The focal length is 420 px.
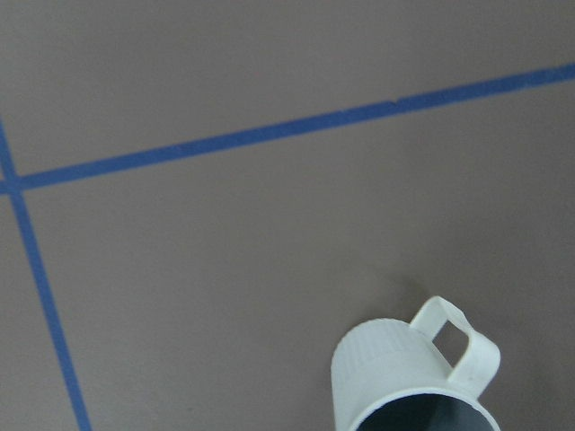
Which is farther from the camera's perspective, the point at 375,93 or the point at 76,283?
the point at 76,283

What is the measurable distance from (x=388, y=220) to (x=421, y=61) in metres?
0.10

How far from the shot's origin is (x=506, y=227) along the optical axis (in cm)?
27.3

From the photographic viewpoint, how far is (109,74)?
0.27 metres

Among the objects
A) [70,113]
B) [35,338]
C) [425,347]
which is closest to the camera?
[425,347]

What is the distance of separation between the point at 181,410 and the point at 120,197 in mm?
160

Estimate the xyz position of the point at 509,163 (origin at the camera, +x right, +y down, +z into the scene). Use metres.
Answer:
(0.142, -0.035, 0.266)

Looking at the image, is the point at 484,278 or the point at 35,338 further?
the point at 35,338

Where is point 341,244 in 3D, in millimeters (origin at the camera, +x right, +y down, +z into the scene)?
(36, 18, 280)

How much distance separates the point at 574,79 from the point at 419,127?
0.322ft

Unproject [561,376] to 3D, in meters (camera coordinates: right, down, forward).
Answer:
(0.189, 0.110, 0.287)

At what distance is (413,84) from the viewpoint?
262mm

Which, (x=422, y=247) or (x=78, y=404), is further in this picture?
(x=78, y=404)

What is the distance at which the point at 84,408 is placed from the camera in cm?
30.7

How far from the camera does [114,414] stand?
307 millimetres

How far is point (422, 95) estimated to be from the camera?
26.3 cm

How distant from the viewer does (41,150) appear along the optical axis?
27.7 cm

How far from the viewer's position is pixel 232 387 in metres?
0.30

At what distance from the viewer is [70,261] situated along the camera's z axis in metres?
0.29

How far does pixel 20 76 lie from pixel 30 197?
79 mm

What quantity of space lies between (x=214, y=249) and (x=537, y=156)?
0.715 ft

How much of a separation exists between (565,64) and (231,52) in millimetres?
207

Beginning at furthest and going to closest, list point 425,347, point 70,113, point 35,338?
point 35,338 > point 70,113 > point 425,347
